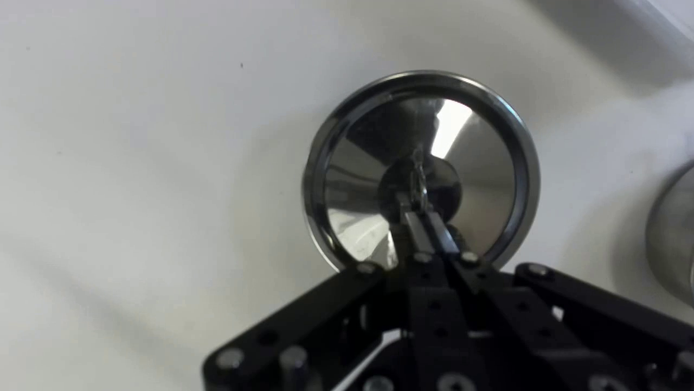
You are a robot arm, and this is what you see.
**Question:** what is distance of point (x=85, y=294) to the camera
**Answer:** 222mm.

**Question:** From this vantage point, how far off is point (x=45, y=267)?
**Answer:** 217mm.

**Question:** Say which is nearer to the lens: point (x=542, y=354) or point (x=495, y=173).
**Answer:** Point (x=542, y=354).

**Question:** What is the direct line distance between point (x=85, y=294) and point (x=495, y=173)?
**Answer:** 227mm.

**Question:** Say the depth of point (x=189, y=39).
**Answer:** 188mm.

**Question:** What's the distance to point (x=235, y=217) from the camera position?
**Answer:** 210mm.

